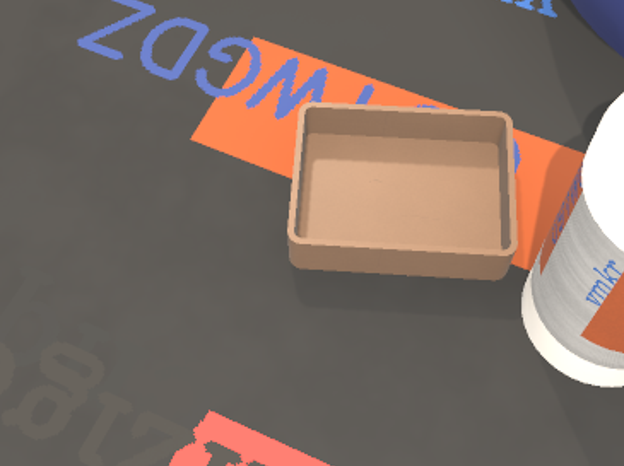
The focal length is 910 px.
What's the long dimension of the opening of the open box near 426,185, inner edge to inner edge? 6 cm.
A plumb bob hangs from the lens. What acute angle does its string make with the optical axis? 28 degrees.
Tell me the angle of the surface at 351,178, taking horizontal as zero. 0 degrees.
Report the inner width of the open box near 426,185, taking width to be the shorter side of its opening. 5 cm.
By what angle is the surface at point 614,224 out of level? 90 degrees.
